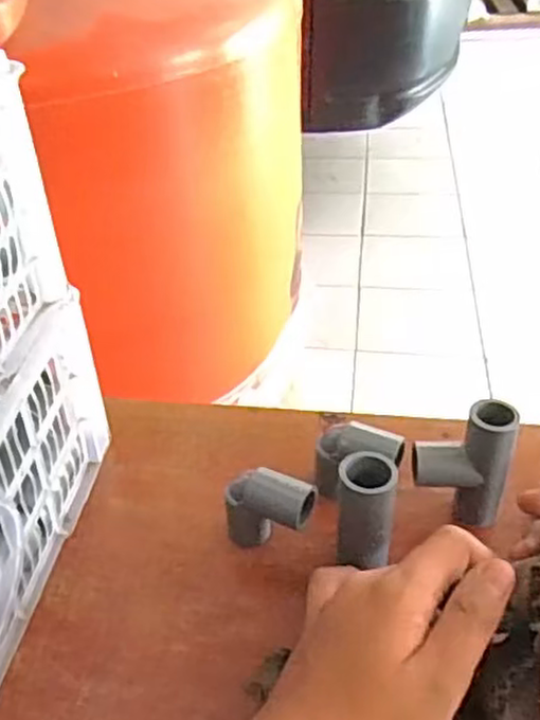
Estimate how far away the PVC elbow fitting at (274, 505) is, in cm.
47.7
